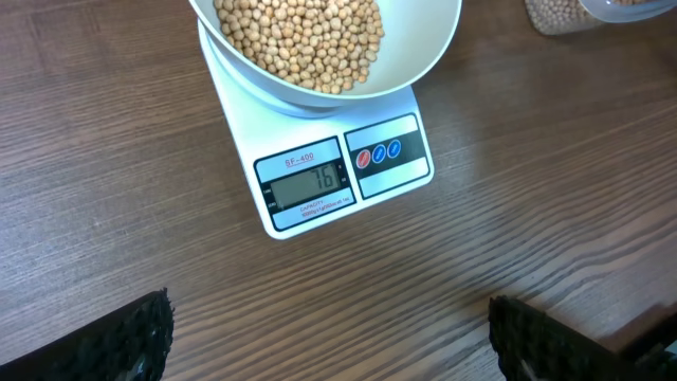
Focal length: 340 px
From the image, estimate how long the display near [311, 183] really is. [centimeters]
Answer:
5.1
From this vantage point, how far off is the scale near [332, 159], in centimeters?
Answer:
26.4
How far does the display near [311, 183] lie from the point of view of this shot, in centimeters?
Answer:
25.9
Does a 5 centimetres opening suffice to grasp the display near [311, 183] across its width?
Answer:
Yes
